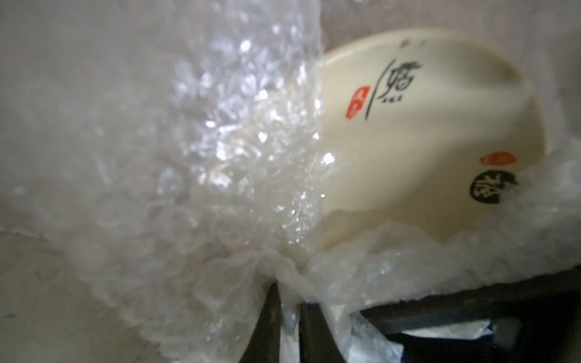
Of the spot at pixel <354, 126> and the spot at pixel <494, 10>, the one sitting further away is the spot at pixel <494, 10>.
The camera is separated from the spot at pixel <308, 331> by 7 centimeters.
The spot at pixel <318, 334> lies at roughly 6 centimeters from the camera.
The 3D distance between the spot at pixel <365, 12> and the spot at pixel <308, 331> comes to 10 centimeters.
